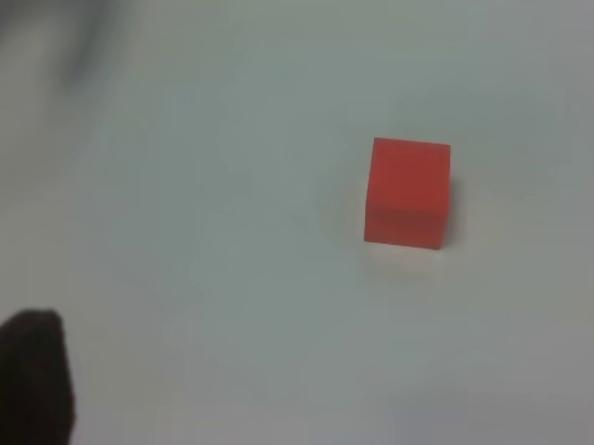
How far should the jaws open to grab the red cube at x=408, y=191?

4.1 cm

